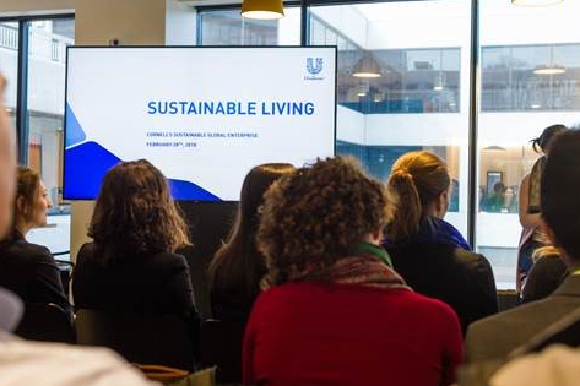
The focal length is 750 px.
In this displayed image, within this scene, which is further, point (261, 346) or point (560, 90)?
point (560, 90)

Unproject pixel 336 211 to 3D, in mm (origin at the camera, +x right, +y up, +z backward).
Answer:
(131, -52, -2124)

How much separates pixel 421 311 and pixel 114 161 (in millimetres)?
4177

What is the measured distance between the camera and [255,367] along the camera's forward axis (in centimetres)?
201

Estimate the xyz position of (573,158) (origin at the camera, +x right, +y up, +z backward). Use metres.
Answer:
(0.63, 0.08, -1.68)

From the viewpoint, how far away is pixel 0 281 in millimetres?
2893

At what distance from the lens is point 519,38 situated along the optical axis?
6.28m

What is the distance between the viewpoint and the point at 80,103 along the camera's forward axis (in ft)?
19.0

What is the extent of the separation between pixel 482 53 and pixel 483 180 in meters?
1.07

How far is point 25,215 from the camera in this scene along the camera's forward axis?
320cm

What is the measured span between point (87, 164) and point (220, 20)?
7.12 feet

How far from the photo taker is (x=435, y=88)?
6455mm

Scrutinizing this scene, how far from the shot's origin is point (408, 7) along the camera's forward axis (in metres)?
6.60

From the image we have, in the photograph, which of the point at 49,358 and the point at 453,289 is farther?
the point at 453,289

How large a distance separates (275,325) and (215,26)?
18.1ft

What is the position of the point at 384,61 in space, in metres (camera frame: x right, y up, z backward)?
(0.83, 1.15, -6.59)

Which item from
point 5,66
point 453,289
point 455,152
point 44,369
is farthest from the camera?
point 5,66

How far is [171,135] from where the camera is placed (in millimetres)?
5663

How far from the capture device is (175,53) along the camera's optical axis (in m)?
5.71

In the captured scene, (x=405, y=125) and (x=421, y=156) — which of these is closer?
(x=421, y=156)

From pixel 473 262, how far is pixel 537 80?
3.94 meters

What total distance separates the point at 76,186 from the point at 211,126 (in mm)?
1135

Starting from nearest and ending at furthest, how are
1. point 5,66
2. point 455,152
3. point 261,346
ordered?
1. point 261,346
2. point 455,152
3. point 5,66
